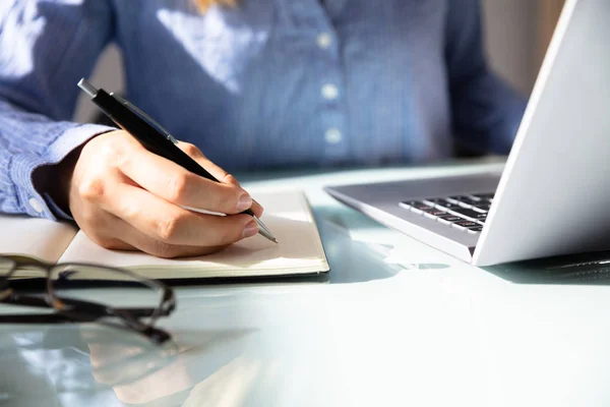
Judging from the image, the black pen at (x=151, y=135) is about 12.6 centimeters long.
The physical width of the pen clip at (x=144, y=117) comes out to 0.3 centimeters.
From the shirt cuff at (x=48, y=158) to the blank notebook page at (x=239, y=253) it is 14.7 centimeters.
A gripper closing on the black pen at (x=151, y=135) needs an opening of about 1.3 centimeters.
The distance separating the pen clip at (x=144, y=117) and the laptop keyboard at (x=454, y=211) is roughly 18.2 centimeters.
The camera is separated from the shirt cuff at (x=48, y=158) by 54.7 centimeters.
